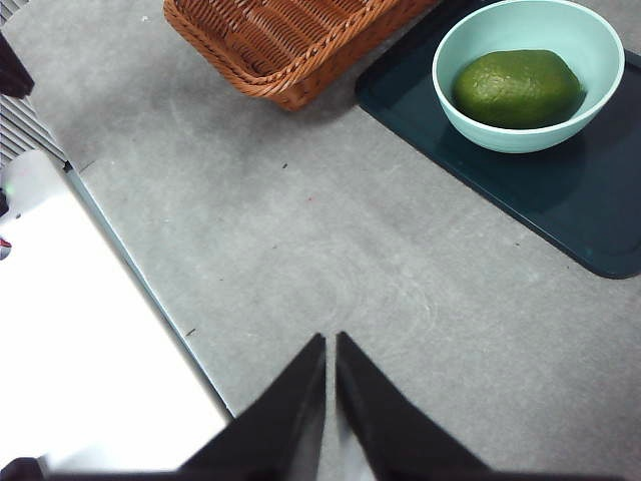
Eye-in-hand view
1. How far is the olive-green avocado @ (519, 88) from me, looking through this camera? Use a full sentence.
From the viewpoint of this photo, the olive-green avocado @ (519, 88) is 30.5 centimetres away.
2. Please report the distance between the lens and the dark tray @ (562, 201). Use a full sentence.
The dark tray @ (562, 201) has a depth from the camera of 31.5 centimetres.
3. Compare the depth of the spot at pixel (149, 112) and the spot at pixel (337, 147); which is closer to the camera? Use a full sentence.
When the spot at pixel (149, 112) and the spot at pixel (337, 147) are compared by distance to the camera, the closer is the spot at pixel (337, 147).
4. Is the spot at pixel (393, 147) or the spot at pixel (444, 100) the nearer one? Use a full sentence.
Measured from the camera, the closer of the spot at pixel (393, 147) and the spot at pixel (444, 100) is the spot at pixel (444, 100).
